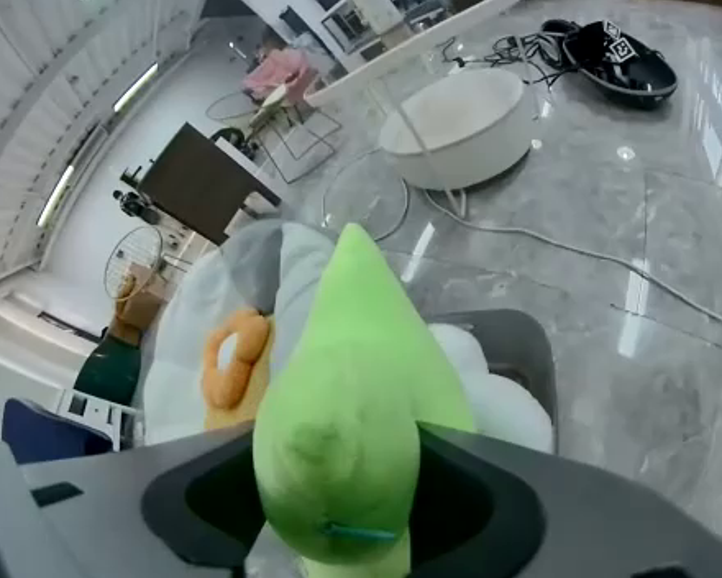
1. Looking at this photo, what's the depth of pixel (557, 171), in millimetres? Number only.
540
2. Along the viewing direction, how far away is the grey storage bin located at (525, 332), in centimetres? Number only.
25.1
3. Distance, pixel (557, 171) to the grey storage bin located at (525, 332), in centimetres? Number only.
57.3
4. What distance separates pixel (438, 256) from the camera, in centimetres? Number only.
64.5
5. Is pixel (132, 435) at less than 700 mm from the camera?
nope
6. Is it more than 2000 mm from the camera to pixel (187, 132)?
nope
